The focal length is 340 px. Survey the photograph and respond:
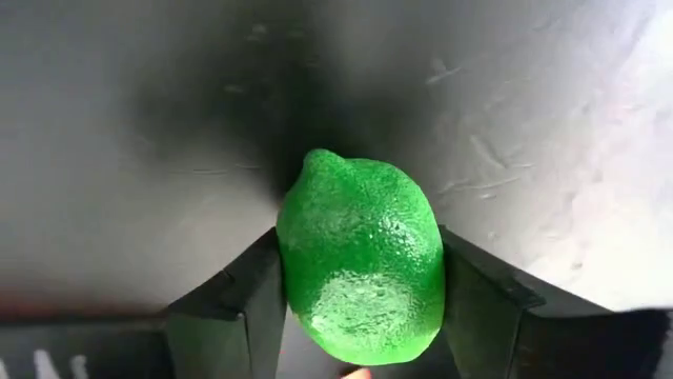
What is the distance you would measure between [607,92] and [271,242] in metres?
0.13

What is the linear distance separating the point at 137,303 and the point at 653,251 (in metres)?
0.23

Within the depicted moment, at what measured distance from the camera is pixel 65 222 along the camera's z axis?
117mm

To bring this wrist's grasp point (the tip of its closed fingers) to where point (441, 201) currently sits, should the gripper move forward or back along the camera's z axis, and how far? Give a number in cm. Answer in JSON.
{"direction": "forward", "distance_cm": 2.2}

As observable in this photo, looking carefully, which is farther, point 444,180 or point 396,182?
point 444,180

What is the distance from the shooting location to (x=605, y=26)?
0.11 m

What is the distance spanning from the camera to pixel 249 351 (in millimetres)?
63

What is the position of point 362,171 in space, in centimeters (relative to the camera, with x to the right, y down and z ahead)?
(0.7, -0.4, 9.1)

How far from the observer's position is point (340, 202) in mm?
85

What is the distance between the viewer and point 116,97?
0.10 m

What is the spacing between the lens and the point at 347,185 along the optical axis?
0.09 metres

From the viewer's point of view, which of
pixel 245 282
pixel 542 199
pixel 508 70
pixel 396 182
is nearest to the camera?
pixel 245 282

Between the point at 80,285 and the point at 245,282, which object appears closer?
the point at 245,282

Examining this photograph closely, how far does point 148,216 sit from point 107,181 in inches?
0.68

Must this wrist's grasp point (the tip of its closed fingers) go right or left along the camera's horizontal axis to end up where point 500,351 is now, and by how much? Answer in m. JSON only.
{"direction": "right", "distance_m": 0.022}

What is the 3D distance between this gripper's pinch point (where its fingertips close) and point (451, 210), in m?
0.04

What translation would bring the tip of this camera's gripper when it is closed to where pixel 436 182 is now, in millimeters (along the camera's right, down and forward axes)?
(28, -20, 19)

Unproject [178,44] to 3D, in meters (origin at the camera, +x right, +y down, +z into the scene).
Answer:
(-0.045, -0.041, 0.098)

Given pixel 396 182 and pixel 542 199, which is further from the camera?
pixel 542 199

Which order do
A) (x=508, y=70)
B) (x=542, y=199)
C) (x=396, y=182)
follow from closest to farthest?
(x=396, y=182), (x=508, y=70), (x=542, y=199)

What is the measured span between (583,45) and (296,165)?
0.10 m

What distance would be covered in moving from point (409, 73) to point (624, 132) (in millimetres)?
90

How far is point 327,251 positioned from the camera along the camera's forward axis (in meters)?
0.08

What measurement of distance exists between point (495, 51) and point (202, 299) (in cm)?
11.1

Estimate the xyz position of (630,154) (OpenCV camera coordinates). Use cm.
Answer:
(11.7, -1.3, 13.3)

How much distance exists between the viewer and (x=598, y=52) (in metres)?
0.11

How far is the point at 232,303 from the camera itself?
0.06 m
